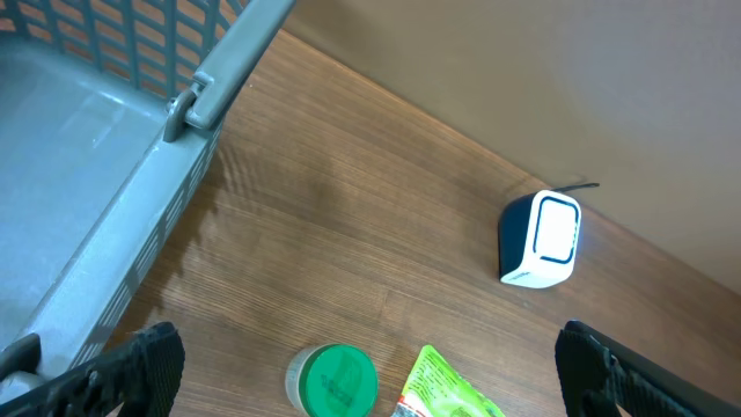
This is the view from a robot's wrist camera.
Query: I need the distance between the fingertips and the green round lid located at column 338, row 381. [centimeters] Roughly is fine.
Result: Roughly 25 cm.
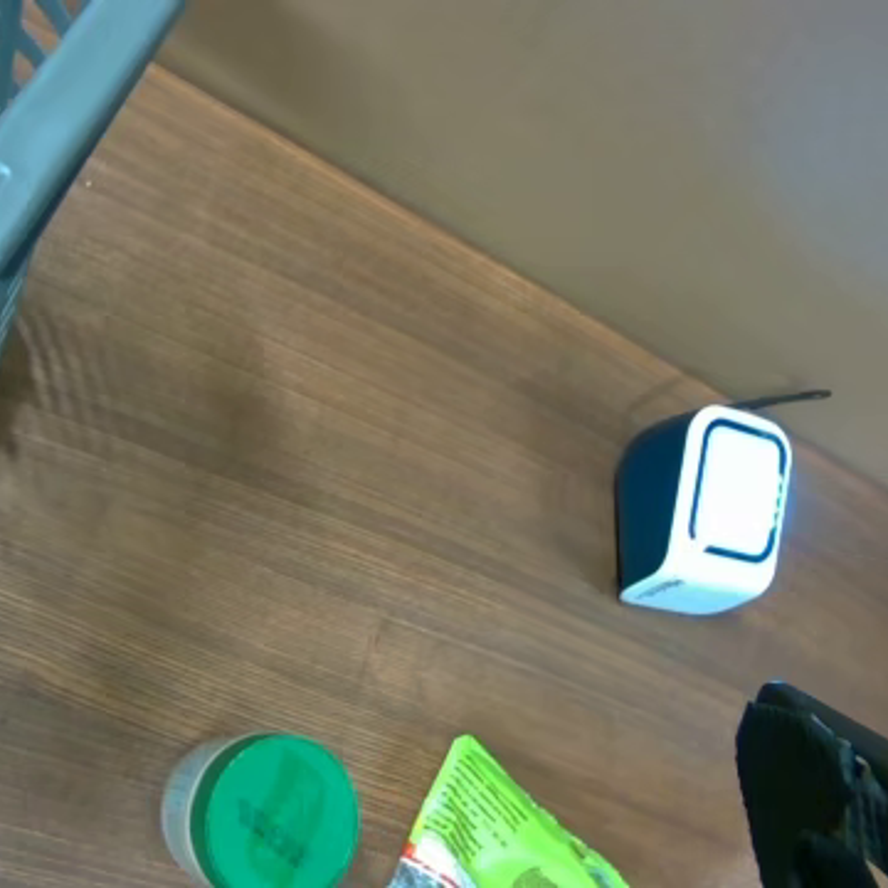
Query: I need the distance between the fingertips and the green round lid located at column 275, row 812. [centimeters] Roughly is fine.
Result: Roughly 25 cm.
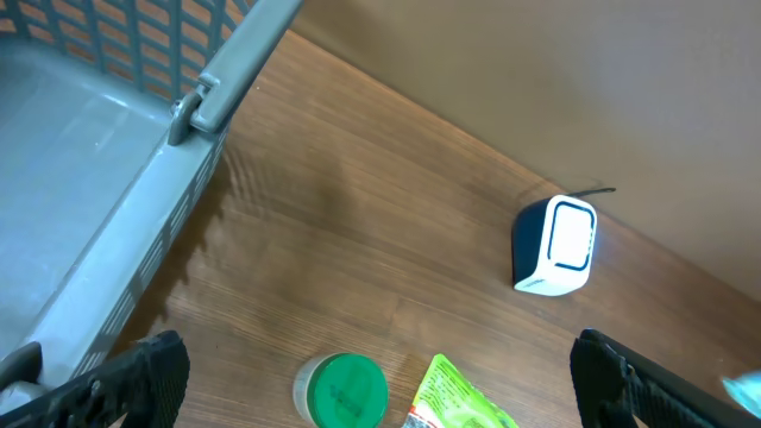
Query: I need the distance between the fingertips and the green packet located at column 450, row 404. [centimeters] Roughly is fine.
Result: Roughly 37 cm.
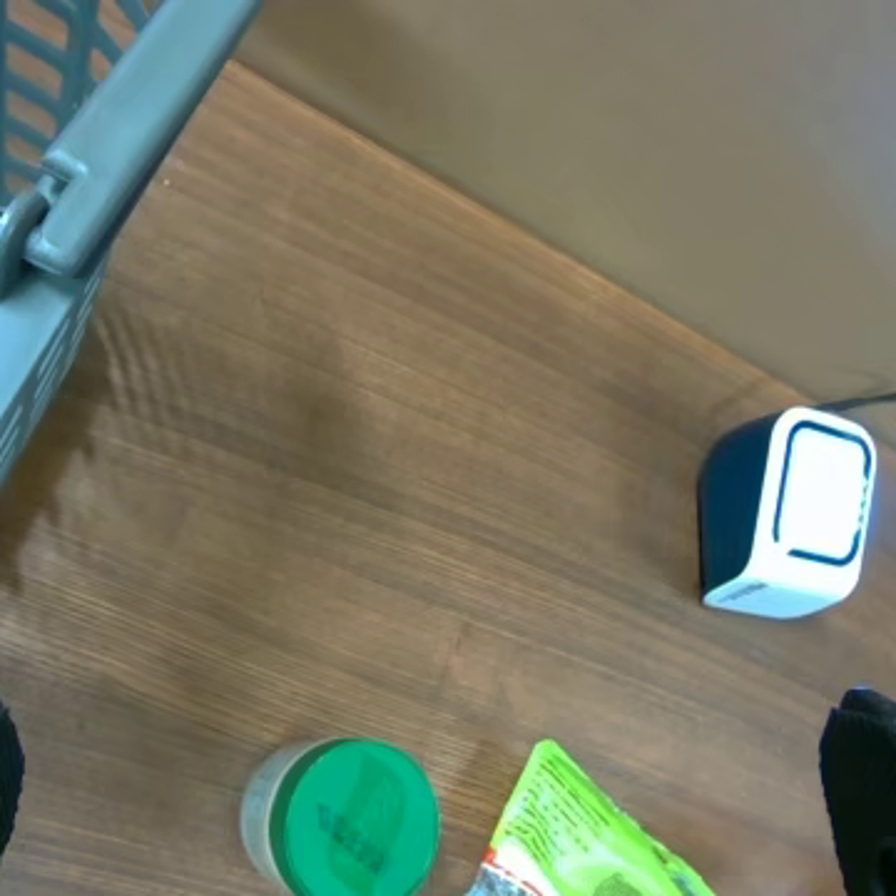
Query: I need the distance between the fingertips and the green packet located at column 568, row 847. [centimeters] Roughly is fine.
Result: Roughly 37 cm.
